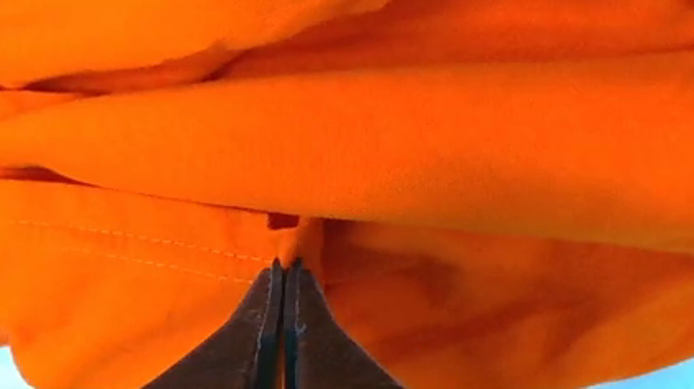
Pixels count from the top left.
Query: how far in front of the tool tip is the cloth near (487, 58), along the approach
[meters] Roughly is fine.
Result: 0.03
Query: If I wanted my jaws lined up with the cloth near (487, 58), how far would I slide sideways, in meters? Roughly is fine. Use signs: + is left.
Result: -0.04
